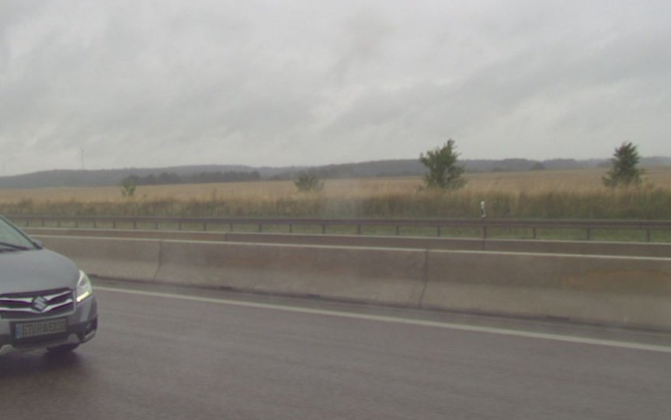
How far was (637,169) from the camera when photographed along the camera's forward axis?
3643 centimetres

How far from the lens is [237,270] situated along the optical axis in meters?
13.7

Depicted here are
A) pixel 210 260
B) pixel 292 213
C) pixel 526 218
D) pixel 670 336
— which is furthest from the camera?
pixel 292 213

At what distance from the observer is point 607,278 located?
9.94 metres

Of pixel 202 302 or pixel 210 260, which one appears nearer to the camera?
pixel 202 302

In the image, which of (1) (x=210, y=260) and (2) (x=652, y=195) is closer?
(1) (x=210, y=260)

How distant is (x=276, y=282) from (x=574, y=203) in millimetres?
21977

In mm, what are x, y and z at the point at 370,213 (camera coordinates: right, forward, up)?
(1649, 37455, -148)

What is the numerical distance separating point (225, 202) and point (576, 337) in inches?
1432

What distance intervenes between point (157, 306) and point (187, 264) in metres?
3.25

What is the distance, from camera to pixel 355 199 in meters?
38.9

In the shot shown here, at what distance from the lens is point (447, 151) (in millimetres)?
42593

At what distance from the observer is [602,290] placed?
32.7ft

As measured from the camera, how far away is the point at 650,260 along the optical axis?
453 inches

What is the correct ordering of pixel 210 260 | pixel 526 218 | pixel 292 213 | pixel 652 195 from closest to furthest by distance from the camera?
pixel 210 260, pixel 652 195, pixel 526 218, pixel 292 213

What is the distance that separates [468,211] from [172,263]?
21.7 m

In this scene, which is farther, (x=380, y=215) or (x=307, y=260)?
(x=380, y=215)

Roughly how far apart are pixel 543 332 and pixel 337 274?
3.46m

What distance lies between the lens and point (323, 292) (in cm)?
1234

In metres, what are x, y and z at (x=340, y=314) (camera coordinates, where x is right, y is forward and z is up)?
(0.05, 10.61, -1.38)

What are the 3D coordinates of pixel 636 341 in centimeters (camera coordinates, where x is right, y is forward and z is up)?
(314, 847, -133)

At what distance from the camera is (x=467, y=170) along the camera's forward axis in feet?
141

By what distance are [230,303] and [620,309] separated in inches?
217
